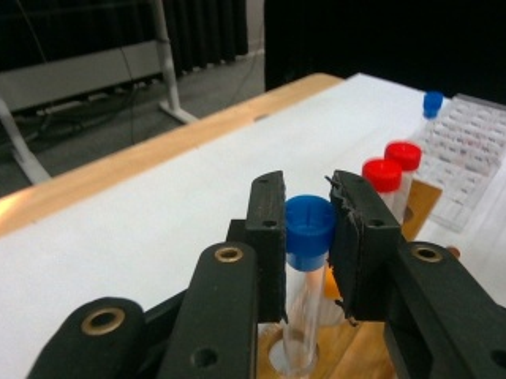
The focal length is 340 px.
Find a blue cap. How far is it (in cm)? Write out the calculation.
Pixel: (310, 213)
Edges: (310, 196), (310, 270)
Size in the image = 270 - 196 = 74 px
Physical size ≈ 2.0 cm
Depth = focal length * physical size / size in the image = 340 * 2.0 / 74 = 9.2 cm
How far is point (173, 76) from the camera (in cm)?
178.1
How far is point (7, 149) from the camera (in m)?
1.628
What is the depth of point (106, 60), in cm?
157.3
